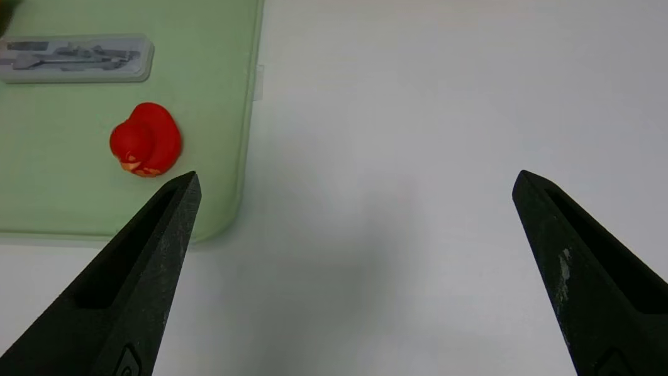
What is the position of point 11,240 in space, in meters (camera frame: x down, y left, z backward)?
(0.037, 0.229, -0.278)

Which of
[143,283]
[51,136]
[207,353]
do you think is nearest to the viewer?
[143,283]

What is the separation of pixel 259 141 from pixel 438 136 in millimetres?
122

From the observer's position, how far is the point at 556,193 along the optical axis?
0.10 m

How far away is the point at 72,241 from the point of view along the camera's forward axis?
27.3cm

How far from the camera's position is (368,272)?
25.2 cm

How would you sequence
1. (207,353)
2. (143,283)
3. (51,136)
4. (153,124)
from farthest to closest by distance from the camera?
(51,136) → (153,124) → (207,353) → (143,283)

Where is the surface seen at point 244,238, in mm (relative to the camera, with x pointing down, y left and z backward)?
(33, 59, -265)

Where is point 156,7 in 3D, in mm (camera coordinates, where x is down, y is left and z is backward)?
(-146, 144, -328)

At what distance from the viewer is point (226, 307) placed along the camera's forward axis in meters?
0.25

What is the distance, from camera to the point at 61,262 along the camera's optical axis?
271mm

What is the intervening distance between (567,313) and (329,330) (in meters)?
0.17

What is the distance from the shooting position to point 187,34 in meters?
0.32

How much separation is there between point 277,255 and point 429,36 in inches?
7.49

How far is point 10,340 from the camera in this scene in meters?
0.26

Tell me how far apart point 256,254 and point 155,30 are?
0.659ft

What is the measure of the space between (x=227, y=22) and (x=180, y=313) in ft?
0.72

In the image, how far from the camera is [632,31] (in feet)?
0.95

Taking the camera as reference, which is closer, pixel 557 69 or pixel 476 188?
pixel 476 188

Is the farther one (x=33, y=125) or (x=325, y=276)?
(x=33, y=125)

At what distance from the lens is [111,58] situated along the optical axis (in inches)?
12.04

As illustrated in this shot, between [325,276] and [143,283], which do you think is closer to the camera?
[143,283]

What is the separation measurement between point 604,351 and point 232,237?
0.22 meters
